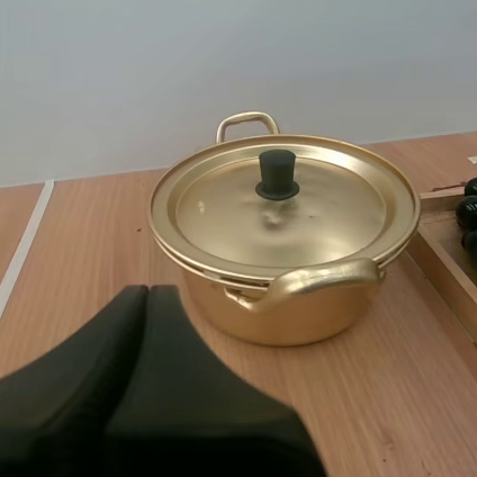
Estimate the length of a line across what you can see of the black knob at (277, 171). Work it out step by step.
Physical span: about 3.2 cm
Endpoints: (277, 150), (277, 200)
Span in pixels = 200 - 150 = 50 px
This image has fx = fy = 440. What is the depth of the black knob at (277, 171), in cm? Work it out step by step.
Depth = focal length * physical span / span in pixels = 440 * 3.2 / 50 = 28.2 cm
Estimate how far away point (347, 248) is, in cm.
23.8
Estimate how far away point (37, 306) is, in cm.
32.7
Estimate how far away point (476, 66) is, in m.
0.461
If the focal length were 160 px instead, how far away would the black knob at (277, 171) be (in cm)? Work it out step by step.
Depth = focal length * physical span / span in pixels = 160 * 3.2 / 50 = 10.2 cm
